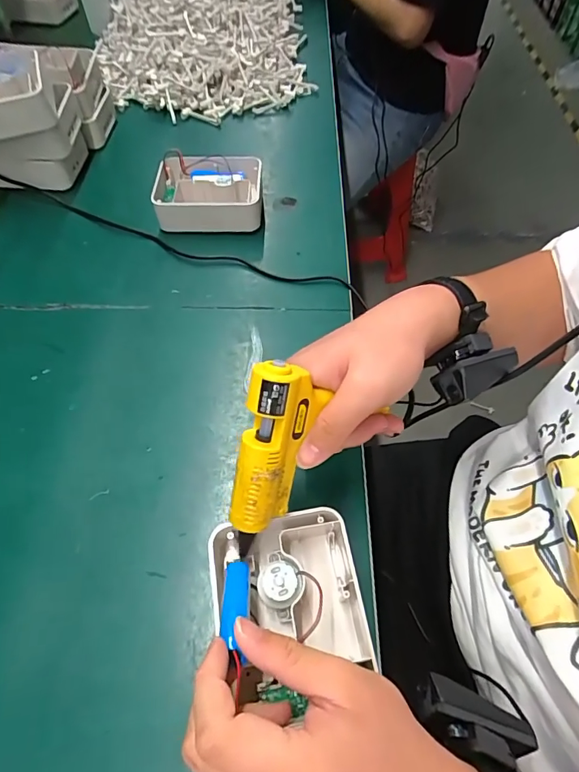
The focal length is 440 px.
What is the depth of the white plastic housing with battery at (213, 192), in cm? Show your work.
Edges: (151, 192), (262, 192)
Physical size ~ 13.8 cm
Size in pixels = 262 - 151 = 111 px
Distance from the camera = focal length * physical size / size in pixels = 440 * 13.8 / 111 = 54.7 cm
